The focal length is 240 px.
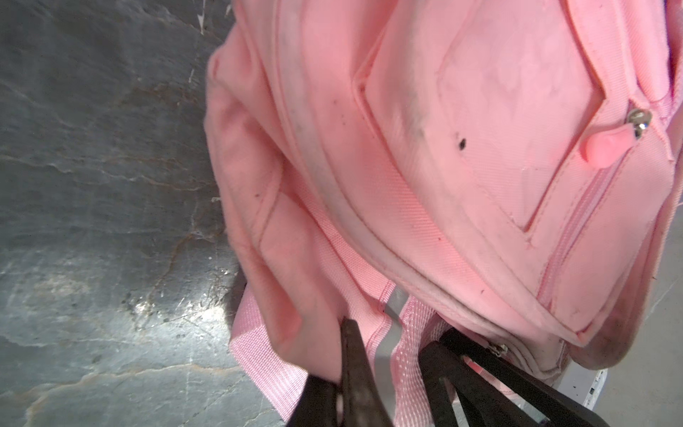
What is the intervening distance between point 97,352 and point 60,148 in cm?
7.7

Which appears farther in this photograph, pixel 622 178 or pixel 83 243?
pixel 622 178

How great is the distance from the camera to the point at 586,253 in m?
0.138

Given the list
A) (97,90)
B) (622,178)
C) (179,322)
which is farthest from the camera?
(622,178)

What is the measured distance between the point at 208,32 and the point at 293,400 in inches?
6.41

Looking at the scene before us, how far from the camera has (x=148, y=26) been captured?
88 millimetres

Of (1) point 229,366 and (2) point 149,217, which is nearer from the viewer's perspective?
(2) point 149,217

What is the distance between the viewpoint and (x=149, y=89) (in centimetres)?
9.2

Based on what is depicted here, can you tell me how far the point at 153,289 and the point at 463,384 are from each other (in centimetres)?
14.4

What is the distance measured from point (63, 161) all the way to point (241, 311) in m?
0.086

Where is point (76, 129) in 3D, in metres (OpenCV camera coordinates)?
(-0.095, -0.028, 0.084)

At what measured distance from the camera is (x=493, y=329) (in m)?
0.120

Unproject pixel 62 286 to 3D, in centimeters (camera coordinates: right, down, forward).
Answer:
(-10.5, 2.6, 9.0)

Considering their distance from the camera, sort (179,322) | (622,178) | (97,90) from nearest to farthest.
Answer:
(97,90), (179,322), (622,178)

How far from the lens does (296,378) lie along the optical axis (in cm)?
12.1

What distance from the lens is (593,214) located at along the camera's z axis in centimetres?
13.7

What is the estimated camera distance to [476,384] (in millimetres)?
107

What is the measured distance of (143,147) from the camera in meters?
0.094

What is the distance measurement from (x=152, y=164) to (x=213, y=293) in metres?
0.061

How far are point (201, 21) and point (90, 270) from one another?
10.3cm

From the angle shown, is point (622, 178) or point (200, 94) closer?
point (200, 94)

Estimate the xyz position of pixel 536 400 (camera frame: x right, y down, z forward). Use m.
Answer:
(0.094, 0.084, 0.118)

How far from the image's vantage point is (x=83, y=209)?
3.50 inches
